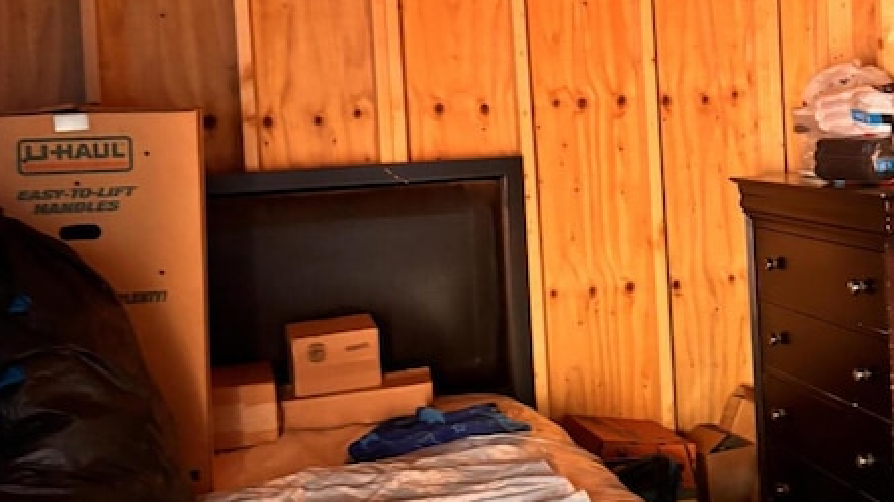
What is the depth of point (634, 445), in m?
3.24
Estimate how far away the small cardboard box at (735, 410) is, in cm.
362.1
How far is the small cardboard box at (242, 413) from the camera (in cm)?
281.4
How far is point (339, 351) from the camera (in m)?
2.96
